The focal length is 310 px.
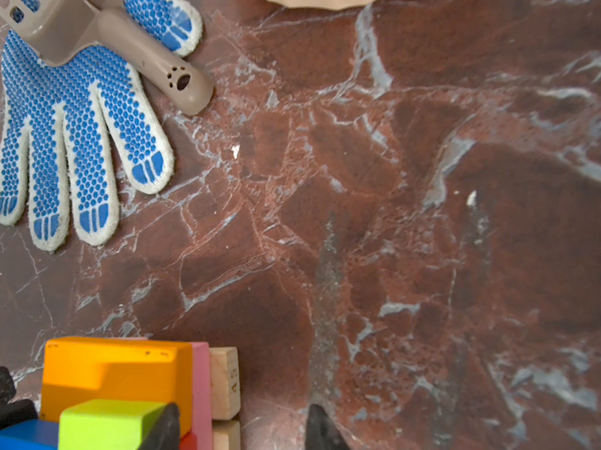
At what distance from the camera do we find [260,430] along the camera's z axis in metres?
0.130

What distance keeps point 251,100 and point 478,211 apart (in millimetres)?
110

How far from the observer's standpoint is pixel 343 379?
13.0 cm

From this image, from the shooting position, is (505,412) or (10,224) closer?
(505,412)

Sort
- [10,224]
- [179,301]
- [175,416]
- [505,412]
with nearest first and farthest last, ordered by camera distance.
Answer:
1. [175,416]
2. [505,412]
3. [179,301]
4. [10,224]

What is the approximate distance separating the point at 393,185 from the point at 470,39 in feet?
0.213

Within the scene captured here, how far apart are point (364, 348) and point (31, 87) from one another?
240 mm

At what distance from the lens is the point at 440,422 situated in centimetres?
12.4

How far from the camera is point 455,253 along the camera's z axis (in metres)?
0.135

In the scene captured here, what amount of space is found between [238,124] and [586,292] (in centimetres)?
14.9

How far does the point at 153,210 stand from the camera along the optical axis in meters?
0.156

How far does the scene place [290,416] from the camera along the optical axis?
13.0cm

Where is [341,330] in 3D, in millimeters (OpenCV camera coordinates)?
(16, 41, 134)

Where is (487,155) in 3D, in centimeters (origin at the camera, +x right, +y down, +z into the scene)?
(7.0, -2.5, 14.0)

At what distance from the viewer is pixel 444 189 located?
0.140 metres

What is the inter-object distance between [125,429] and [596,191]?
172 mm

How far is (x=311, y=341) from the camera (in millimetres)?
134

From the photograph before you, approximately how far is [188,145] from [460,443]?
16.7cm

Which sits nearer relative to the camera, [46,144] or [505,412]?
[505,412]

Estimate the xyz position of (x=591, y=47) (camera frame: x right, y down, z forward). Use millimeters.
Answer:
(105, -61, 143)

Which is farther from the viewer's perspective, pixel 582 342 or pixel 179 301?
pixel 179 301

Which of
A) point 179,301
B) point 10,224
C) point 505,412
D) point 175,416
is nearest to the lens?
point 175,416

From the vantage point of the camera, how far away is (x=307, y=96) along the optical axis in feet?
0.512
